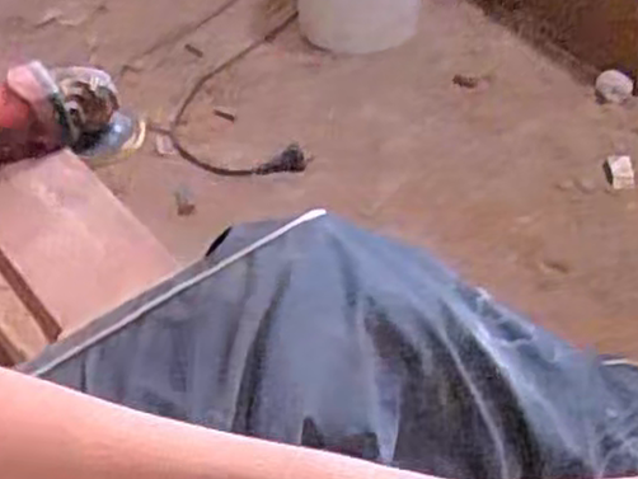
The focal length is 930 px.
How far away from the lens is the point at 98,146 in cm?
89.6

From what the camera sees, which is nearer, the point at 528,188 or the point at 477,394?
the point at 477,394

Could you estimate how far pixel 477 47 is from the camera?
4.153ft

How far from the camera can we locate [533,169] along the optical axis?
3.591ft

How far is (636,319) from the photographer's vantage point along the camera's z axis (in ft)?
3.094

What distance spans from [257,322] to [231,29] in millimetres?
913

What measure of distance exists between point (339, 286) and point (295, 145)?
2.110 feet

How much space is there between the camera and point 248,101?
121.4 centimetres

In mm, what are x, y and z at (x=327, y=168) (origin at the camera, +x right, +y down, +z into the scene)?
(9, -86, 1116)

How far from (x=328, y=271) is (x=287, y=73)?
2.493 ft

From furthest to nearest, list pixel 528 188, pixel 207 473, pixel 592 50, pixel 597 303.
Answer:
pixel 592 50
pixel 528 188
pixel 597 303
pixel 207 473

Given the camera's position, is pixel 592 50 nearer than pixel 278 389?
No

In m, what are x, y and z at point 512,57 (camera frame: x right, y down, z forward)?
(0.255, -0.241, 1.233)

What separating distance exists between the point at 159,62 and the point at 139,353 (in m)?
0.902

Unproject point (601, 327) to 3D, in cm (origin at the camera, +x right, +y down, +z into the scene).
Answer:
(28.2, 8.7, 94.2)

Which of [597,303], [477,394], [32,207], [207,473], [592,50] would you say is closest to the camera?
[207,473]

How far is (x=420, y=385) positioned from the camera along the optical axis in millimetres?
528

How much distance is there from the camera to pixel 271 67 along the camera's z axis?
123.2 cm

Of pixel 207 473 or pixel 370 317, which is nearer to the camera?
pixel 207 473

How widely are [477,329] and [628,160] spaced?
57.5cm

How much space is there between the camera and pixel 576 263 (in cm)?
100.2

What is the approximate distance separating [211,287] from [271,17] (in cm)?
89.4

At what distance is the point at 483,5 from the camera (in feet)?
4.398
